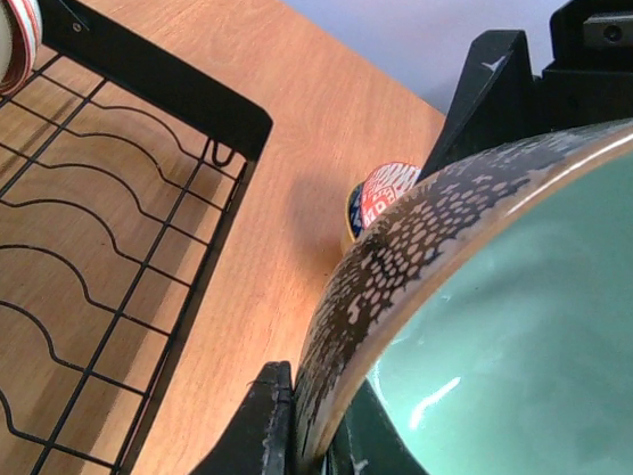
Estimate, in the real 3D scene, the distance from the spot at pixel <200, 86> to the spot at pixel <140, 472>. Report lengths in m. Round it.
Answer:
Just about 0.26 metres.
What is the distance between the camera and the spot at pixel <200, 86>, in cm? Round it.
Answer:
The camera is 33 centimetres from the spot at pixel <200, 86>.
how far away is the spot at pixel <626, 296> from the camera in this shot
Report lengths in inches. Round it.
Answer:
Maybe 5 inches.
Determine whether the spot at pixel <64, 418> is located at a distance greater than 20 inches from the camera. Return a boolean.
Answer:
False
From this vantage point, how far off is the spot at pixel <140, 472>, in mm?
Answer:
235 millimetres.
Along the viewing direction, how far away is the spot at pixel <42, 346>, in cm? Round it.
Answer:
I'd say 24 centimetres.
